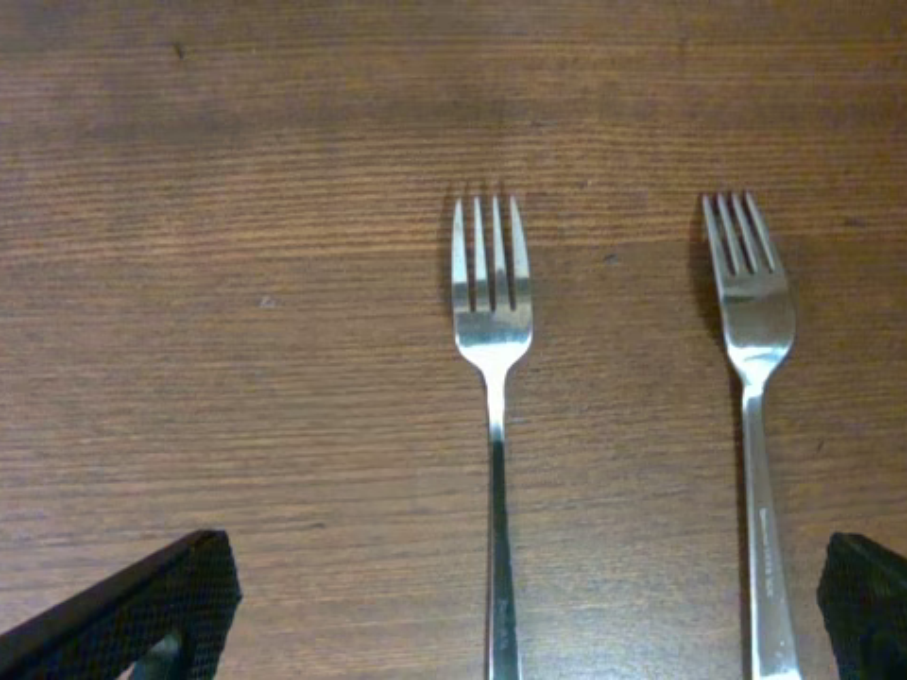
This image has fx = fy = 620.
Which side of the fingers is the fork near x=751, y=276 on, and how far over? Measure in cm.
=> 7.8 centimeters to the right.
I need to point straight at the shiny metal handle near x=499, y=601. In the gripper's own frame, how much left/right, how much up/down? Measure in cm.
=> 0.8 centimeters to the left / 9.7 centimeters down.
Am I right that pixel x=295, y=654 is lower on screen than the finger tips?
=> Yes.
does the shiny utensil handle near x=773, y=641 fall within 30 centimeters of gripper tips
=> Yes.
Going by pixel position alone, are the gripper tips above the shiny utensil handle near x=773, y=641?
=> Yes.
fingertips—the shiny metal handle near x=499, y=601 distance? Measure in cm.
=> About 12.6 centimeters.
